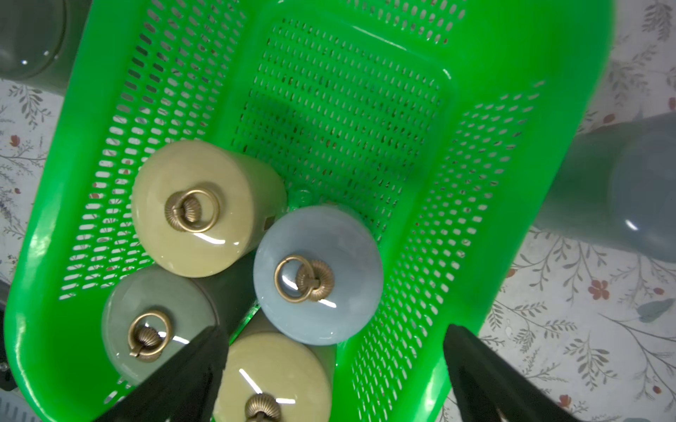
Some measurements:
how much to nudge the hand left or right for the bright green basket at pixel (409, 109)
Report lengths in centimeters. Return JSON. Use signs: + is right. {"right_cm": 6.7}
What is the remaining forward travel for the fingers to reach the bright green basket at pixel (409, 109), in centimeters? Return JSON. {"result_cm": 17.1}
